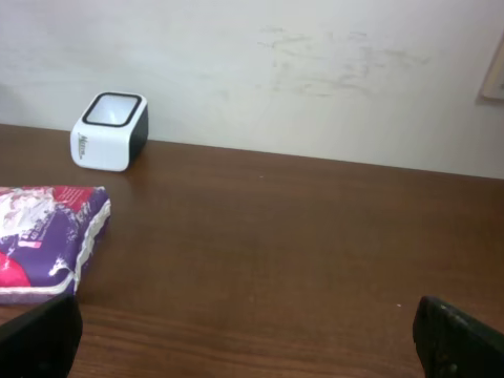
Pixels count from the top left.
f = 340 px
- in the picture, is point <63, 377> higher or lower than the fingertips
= lower
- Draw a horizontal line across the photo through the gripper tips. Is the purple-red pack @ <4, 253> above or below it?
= above
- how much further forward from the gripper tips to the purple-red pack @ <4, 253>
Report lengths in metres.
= 0.153
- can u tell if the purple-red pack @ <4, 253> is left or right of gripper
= left
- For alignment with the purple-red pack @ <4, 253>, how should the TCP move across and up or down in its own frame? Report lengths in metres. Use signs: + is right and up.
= (-0.196, -0.090)
